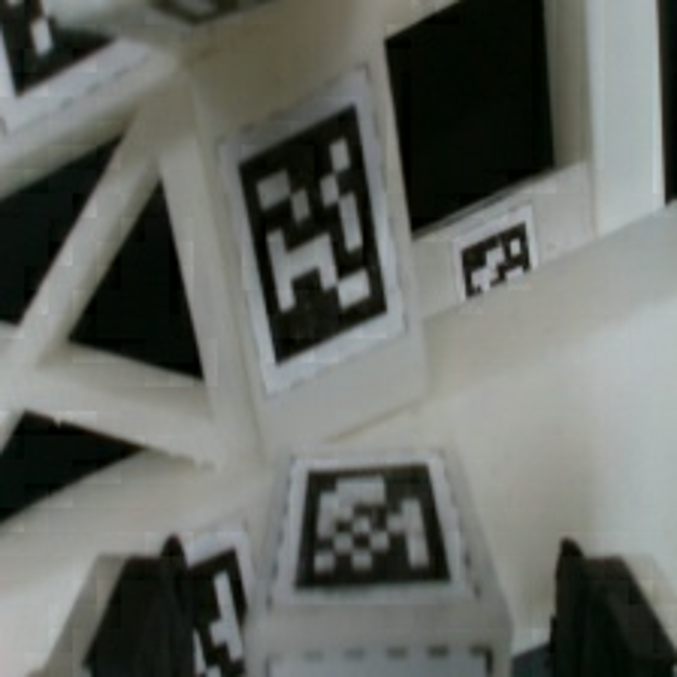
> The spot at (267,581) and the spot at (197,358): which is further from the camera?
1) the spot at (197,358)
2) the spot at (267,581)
1)
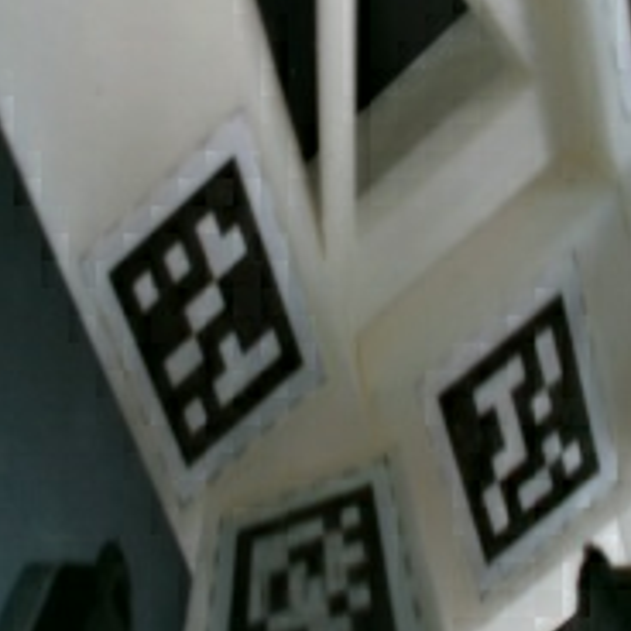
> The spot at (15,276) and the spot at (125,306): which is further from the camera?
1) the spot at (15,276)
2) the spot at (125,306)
1)
